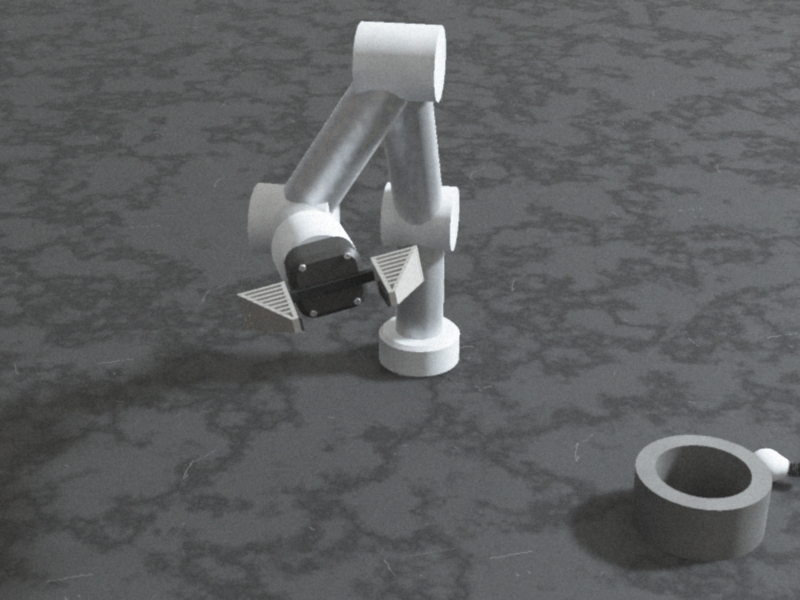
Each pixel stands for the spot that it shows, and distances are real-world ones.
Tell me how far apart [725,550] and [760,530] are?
1.45 inches

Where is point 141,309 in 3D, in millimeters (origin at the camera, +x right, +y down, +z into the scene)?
(-276, 10, 1403)

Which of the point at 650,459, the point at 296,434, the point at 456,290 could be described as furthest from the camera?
the point at 456,290

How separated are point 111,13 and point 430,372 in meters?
1.529

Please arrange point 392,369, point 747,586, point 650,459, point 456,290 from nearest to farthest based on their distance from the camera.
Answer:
point 747,586, point 650,459, point 392,369, point 456,290

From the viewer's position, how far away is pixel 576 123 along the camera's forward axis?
1.959 metres

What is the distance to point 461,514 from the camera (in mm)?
1073

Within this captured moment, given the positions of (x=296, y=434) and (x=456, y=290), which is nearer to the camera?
(x=296, y=434)

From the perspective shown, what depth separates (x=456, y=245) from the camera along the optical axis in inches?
61.30

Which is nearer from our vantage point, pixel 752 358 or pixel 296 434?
pixel 296 434

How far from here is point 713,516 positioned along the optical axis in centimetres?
100.1

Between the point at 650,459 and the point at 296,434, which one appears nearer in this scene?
the point at 650,459

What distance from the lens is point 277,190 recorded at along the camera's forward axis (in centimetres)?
109.8

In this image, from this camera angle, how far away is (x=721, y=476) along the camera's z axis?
42.66 inches

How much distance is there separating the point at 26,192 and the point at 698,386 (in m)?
0.916

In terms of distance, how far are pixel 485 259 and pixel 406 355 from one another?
0.294 meters

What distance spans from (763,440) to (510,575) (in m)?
0.308

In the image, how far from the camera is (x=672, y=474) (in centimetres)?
108.9

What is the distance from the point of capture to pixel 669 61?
7.400 ft

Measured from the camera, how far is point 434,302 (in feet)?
4.124

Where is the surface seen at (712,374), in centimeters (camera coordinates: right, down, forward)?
(30.5, 7.3, 128.2)

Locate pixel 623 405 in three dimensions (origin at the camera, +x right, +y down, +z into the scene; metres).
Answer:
(0.209, 0.099, 1.229)

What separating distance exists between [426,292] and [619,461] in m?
0.245
